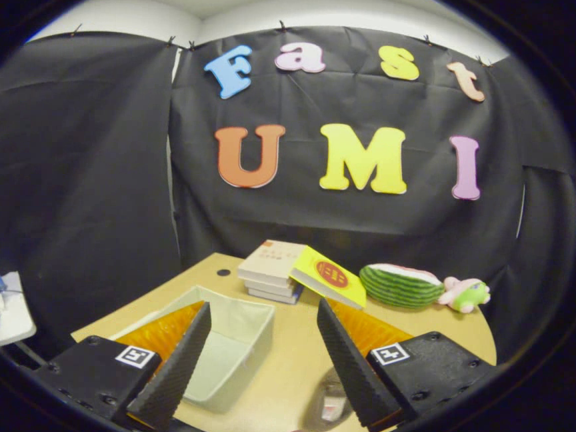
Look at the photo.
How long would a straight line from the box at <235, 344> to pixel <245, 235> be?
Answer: The straight-line distance between the box at <235, 344> and pixel <245, 235> is 62.7 cm.
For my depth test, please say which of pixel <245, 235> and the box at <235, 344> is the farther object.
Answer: For pixel <245, 235> versus the box at <235, 344>, the deeper object is pixel <245, 235>.
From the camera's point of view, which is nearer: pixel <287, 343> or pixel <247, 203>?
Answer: Between pixel <247, 203> and pixel <287, 343>, the nearer to the camera turns out to be pixel <287, 343>.
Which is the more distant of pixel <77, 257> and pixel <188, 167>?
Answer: Comparing pixel <77, 257> with pixel <188, 167>, the object at greater depth is pixel <188, 167>.
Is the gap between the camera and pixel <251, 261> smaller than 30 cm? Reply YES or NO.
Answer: NO
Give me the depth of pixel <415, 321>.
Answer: Pixel <415, 321> sits 49.5 cm from the camera.
